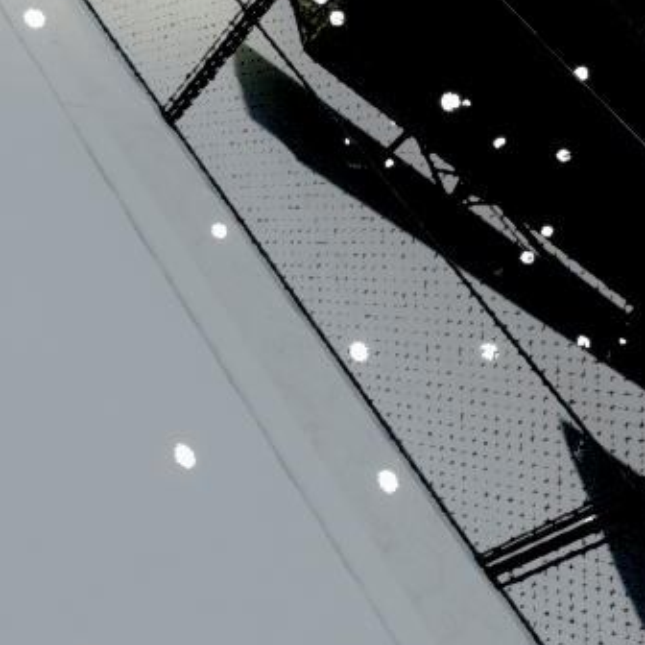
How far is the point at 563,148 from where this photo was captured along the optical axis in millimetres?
8673

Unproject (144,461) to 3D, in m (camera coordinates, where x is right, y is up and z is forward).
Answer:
(-1.00, -0.74, 3.53)

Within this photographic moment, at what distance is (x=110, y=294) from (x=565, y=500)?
608cm

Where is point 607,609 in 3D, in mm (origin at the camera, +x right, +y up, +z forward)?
(2809, -2761, 7020)

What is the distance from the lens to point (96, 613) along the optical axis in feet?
9.66

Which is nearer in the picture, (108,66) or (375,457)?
(375,457)

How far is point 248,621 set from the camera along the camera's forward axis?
3511mm

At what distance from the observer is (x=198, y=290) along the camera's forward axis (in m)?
4.60

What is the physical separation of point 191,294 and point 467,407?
4071mm

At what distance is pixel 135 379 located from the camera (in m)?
3.76

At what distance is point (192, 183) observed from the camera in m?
5.73

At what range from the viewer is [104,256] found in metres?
4.13

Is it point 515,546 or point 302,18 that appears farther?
point 302,18

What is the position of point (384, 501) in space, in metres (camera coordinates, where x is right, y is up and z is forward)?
(0.46, -1.33, 5.15)

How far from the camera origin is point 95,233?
4193 millimetres

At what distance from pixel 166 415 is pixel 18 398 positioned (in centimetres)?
91

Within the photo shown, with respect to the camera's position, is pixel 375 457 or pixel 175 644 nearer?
pixel 175 644

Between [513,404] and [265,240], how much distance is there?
4.22m

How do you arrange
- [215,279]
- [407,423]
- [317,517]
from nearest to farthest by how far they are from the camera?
[317,517], [215,279], [407,423]

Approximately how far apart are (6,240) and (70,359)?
86 cm

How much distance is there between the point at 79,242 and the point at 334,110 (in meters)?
7.63

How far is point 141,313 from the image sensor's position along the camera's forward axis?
13.4 feet

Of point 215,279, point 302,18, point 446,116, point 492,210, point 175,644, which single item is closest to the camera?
point 175,644
